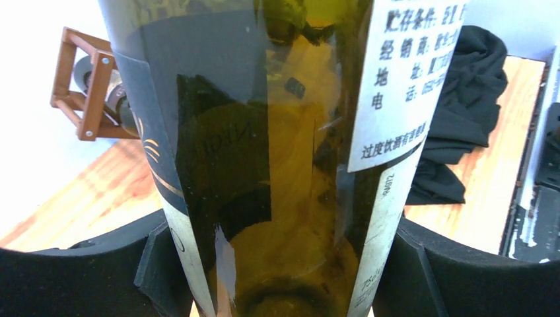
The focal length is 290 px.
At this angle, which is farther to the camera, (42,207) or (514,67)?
(514,67)

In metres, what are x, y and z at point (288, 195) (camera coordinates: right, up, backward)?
(0.001, -0.007, -0.062)

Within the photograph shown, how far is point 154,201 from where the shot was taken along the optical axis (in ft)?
1.660

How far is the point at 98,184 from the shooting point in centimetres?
54.9

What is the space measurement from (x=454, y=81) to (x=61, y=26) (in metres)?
0.667

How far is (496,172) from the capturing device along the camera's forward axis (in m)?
0.454

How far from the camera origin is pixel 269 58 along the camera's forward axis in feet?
0.158

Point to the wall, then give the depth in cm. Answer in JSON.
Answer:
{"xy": [26, 132], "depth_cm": 49.7}

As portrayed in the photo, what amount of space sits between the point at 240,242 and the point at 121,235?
0.040 meters

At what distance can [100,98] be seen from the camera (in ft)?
1.253

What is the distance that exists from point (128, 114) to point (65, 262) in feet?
1.295

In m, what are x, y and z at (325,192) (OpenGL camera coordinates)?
(0.009, -0.007, -0.061)

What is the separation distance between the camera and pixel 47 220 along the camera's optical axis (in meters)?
0.512

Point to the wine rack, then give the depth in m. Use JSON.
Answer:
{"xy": [98, 92], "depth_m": 0.377}

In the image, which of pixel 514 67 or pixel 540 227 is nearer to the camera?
pixel 540 227

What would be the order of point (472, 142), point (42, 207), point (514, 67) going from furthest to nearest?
point (514, 67)
point (42, 207)
point (472, 142)

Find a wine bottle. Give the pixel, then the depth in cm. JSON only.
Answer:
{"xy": [284, 165], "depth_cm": 5.8}

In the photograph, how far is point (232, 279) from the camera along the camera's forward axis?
0.250 ft

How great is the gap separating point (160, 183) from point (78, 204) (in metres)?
0.582

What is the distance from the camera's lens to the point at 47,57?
483 millimetres
